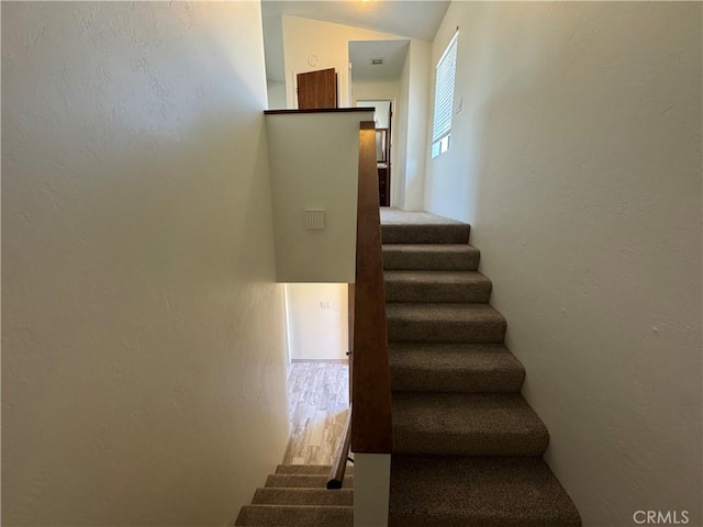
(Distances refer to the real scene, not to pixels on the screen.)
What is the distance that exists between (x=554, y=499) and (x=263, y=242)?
2.22 metres

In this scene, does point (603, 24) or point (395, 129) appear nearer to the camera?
point (603, 24)

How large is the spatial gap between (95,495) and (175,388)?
36cm

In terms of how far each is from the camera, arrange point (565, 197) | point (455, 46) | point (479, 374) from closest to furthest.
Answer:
1. point (565, 197)
2. point (479, 374)
3. point (455, 46)

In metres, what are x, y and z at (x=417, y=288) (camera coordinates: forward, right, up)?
(2.14, 0.48, -0.18)

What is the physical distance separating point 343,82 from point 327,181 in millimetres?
2545

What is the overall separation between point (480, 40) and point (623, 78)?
176cm

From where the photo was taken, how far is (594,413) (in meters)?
1.13

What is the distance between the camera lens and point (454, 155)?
9.82 ft

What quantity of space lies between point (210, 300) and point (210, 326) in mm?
122

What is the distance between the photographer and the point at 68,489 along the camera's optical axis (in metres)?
0.65

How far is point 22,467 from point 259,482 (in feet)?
6.50

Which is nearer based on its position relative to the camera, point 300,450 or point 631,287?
point 631,287

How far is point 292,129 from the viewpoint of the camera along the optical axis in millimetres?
2398

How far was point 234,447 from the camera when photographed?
1645 mm

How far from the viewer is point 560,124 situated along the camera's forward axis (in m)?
1.34

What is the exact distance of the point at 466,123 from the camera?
2.65 metres

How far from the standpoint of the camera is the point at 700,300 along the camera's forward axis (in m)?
0.77

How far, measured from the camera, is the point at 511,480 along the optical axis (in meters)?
1.38

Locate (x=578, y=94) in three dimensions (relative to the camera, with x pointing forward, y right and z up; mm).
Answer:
(1222, 945, 702)

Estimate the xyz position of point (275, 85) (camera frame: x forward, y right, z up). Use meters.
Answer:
(5.47, -1.42, 3.33)

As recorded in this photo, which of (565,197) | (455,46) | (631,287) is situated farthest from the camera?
(455,46)

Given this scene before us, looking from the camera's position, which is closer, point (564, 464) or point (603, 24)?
point (603, 24)
